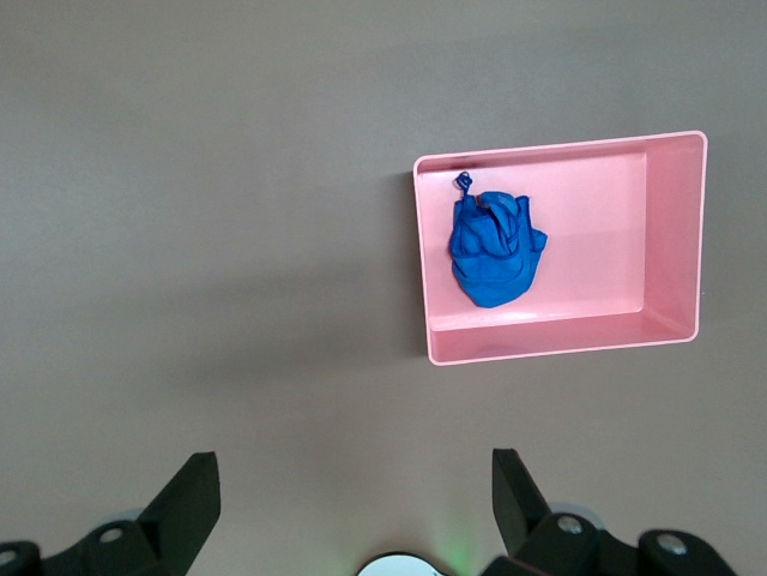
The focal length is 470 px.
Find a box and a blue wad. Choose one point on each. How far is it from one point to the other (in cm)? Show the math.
Box: at (616, 204), depth ≈ 61.0 cm
Blue wad: at (496, 246), depth ≈ 58.3 cm
Gap across the image ≈ 17.6 cm
Depth gap = 61.0 − 58.3 = 2.7 cm
Total distance = √(gap across the image² + depth gap²) = √(17.6² + 2.7²) = 17.8 cm
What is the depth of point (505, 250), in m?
0.581
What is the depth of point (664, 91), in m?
0.581
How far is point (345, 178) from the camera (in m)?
0.603
